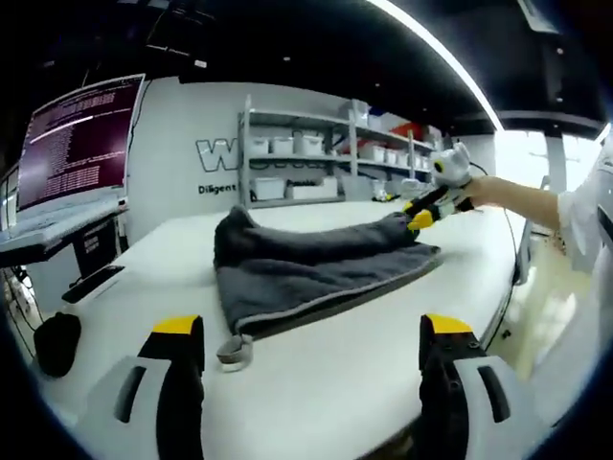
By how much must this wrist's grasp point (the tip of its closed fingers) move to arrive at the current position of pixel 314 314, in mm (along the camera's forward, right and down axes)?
(68, 6, 35)

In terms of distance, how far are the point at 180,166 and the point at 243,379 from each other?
2.875 metres

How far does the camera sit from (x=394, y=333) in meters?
0.153

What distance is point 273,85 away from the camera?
2685mm

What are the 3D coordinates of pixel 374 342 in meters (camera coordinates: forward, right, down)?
(0.146, 0.053, 0.094)

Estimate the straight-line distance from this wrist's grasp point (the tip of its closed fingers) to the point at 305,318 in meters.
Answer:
0.072

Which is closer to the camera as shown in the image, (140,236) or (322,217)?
(322,217)

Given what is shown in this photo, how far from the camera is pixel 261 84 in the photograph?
2.588 metres

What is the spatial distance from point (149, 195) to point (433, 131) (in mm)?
6608

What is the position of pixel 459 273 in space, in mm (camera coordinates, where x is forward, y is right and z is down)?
(247, 228, 67)

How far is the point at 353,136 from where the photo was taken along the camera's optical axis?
272.2cm

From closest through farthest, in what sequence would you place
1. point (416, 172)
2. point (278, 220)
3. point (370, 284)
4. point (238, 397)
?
point (238, 397) < point (370, 284) < point (278, 220) < point (416, 172)

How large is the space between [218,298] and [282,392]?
0.151 m

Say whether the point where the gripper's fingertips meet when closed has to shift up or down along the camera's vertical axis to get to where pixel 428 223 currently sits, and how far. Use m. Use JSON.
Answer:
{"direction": "up", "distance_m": 0.061}

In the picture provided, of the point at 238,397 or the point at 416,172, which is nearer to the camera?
the point at 238,397

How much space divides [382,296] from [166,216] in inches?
111.98

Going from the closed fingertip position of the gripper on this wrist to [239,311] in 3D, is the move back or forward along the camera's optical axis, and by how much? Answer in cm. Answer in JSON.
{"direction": "forward", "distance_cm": 4.4}

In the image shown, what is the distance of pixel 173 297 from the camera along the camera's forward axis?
0.682 ft

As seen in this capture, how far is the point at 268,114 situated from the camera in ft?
7.317

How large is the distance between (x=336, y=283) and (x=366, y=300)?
40 millimetres

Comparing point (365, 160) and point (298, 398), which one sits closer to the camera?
point (298, 398)

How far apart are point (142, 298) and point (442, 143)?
640.0 centimetres

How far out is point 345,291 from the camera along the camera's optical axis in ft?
0.670

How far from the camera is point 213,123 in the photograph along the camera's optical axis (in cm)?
235.7

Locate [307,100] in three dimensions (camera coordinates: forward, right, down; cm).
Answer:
(301.2, -5.5, -224.6)

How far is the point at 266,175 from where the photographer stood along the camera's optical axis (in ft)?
9.539

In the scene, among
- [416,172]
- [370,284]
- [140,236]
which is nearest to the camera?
[370,284]
